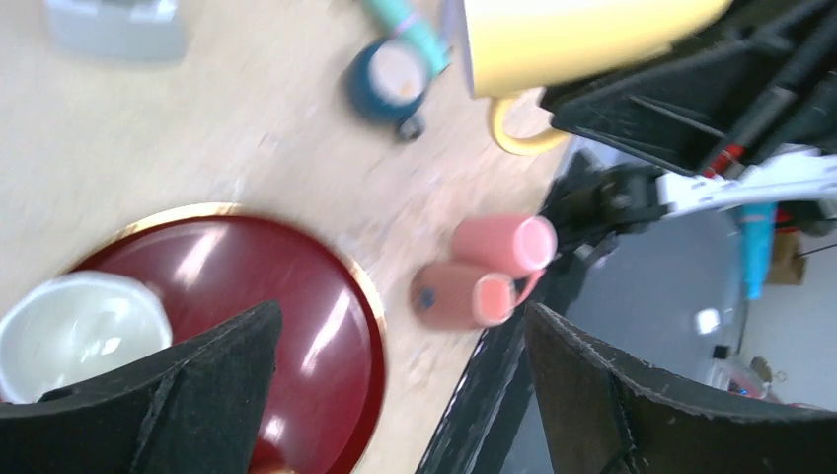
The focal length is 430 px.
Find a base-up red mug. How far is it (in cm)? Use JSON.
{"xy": [463, 295], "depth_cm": 42.6}
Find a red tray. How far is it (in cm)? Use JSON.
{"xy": [219, 257], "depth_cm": 38.9}
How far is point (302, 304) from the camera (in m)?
0.423
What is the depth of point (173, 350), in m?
0.098
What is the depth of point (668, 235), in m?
0.774
